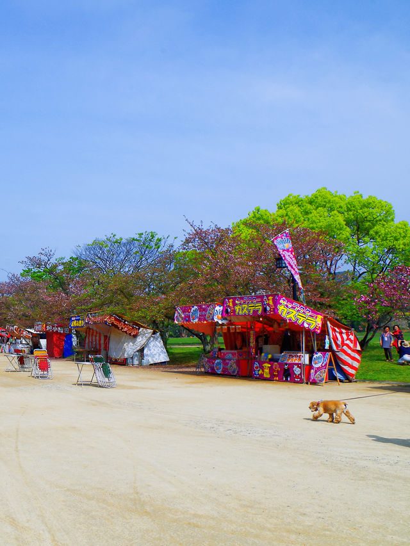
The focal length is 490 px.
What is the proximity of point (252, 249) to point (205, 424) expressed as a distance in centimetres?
1610

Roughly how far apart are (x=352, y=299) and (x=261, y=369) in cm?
1071

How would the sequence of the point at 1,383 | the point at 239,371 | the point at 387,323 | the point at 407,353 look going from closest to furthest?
the point at 407,353 → the point at 1,383 → the point at 239,371 → the point at 387,323

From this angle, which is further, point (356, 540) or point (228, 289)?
point (228, 289)

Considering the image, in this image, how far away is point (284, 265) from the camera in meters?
17.6

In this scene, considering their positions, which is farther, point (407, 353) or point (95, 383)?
point (95, 383)

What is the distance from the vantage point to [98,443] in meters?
7.19

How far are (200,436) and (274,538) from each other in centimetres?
398

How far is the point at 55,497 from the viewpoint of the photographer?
4.82 m

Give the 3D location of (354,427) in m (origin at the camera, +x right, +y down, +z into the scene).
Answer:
(2.66, 2.75, 8.74)

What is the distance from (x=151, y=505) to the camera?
4.61 metres

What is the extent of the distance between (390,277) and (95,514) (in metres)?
16.5

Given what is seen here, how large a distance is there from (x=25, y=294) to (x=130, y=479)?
4281 centimetres

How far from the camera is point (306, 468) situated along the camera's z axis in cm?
593

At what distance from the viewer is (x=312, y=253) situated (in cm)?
2452

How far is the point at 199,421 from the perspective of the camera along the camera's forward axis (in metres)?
9.28

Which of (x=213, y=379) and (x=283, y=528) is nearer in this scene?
(x=283, y=528)

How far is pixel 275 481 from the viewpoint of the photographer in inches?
211

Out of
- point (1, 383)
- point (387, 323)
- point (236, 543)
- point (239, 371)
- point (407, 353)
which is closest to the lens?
point (236, 543)

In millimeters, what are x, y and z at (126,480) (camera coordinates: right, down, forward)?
(-857, 2267, 5379)

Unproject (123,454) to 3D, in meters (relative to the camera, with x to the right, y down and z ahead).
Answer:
(-1.08, 2.41, 6.53)

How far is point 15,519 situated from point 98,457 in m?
2.18

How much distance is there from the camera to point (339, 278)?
27.7 meters
